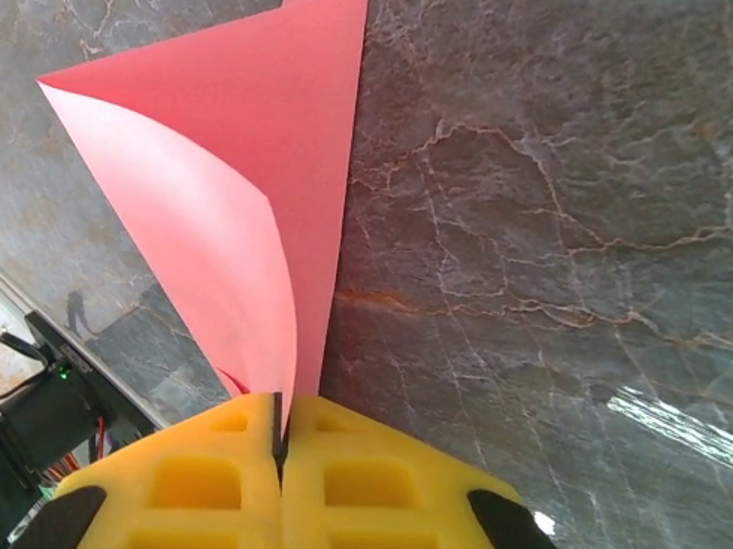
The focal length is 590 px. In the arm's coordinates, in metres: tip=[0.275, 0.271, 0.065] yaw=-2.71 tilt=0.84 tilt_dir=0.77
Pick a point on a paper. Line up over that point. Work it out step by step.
Paper: at (212, 133)
Spot straight below the gripper: (457, 271)
Offset right in the picture ~ -0.048 m
Offset up in the picture ~ 0.020 m
Picture right, in the arm's axes = (cos(yaw), sin(yaw)) = (cos(-2.71), sin(-2.71)) = (-0.908, -0.418)
Picture up, in the arm's axes = (-sin(yaw), cos(yaw)) = (0.418, -0.908)
Move = offset right * picture right + offset up * picture up = -0.048 * (-0.908, -0.418) + 0.020 * (0.418, -0.908) = (0.052, 0.002) m
Goal = tip + move = (0.275, 0.271) + (0.052, 0.002) = (0.327, 0.273) m
Distance to move = sqrt(0.052**2 + 0.002**2) = 0.052 m
Already lined up (within 0.02 m)? 0.052 >= 0.02, so no
